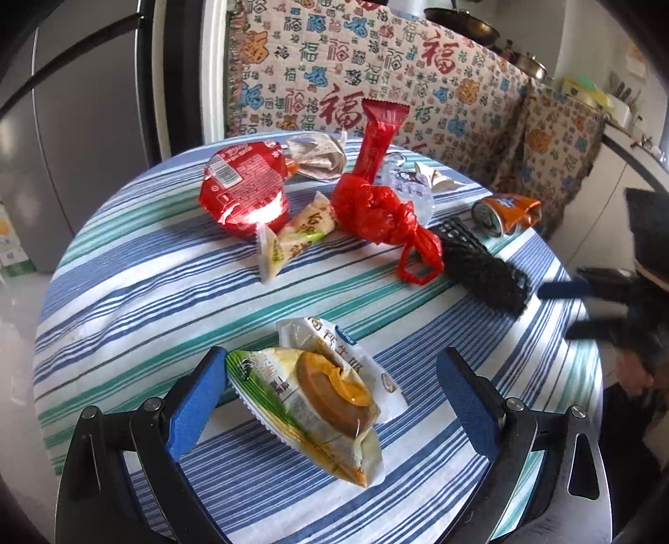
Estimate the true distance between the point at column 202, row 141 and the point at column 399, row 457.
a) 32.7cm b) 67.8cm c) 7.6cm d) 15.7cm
b)
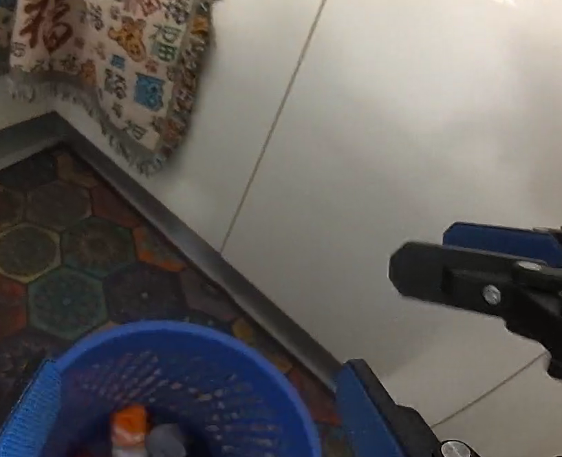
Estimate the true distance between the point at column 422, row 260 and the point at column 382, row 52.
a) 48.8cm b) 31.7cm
b)
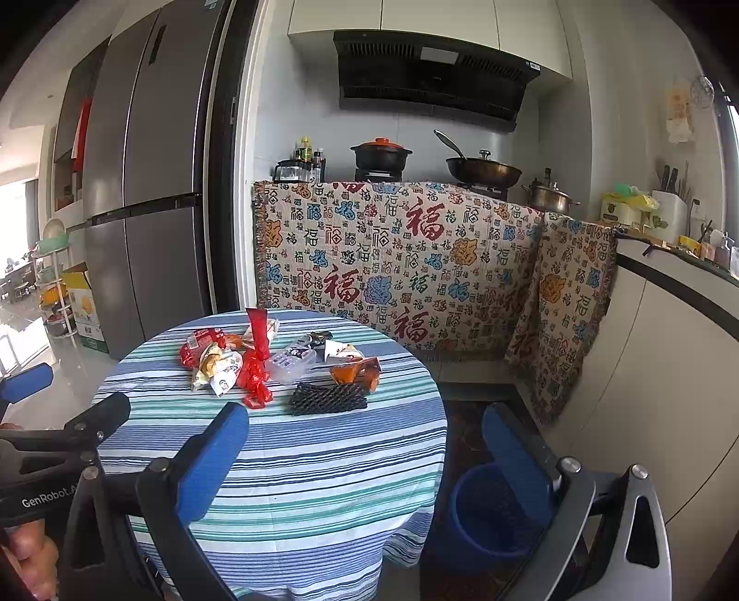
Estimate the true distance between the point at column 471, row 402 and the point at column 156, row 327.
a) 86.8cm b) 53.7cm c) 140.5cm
c)
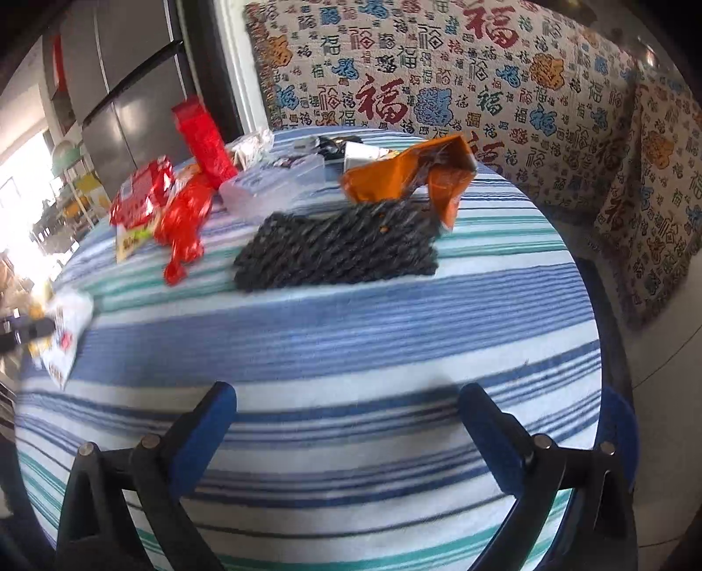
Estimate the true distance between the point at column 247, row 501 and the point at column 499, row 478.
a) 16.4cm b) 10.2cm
b)
